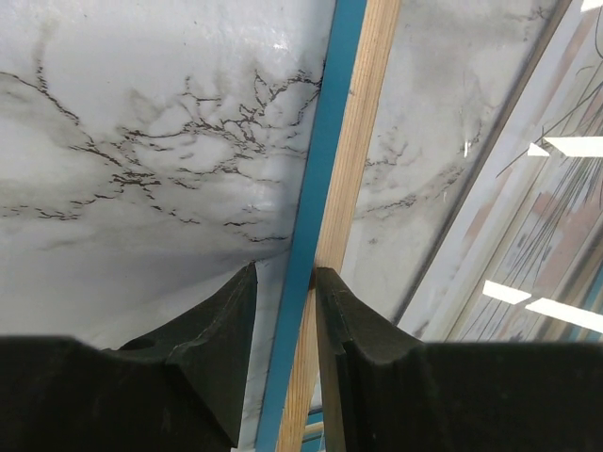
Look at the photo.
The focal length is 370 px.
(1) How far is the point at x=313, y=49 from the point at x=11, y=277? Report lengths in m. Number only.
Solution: 0.131
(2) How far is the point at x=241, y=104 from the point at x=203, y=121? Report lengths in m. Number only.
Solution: 0.015
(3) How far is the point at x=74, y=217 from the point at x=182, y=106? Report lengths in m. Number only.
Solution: 0.051
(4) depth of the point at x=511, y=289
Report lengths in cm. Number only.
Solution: 26.7
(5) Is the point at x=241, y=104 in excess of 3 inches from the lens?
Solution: Yep
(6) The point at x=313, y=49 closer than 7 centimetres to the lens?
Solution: Nope
